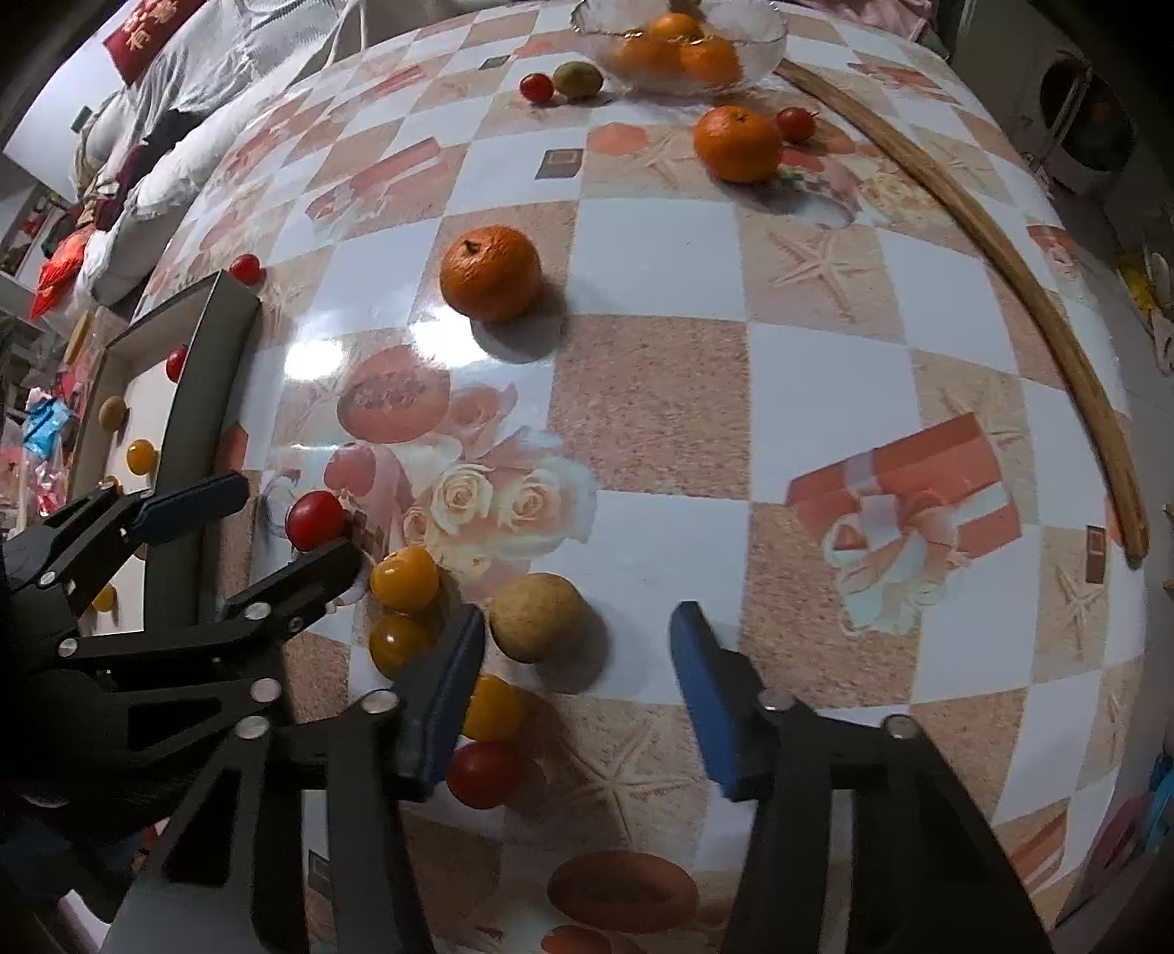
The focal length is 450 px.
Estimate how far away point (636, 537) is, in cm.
13.4
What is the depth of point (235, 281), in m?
0.170
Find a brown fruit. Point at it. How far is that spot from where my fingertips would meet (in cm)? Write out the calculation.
Where the fingertips would meet: pixel (579, 625), depth ≈ 12.9 cm
Brown fruit: pixel (537, 616), depth ≈ 11.3 cm
Forward = object depth - fingertip depth = 11.3 - 12.9 = -1.6 cm
Right of the fingertips ≈ -1.1 cm
Down from the fingertips ≈ -0.7 cm
Straight-line distance = sqrt(forward^2 + right^2 + down^2) = sqrt((-1.6)^2 + (-1.1)^2 + (-0.7)^2) = 2.1 cm
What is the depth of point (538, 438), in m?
0.146
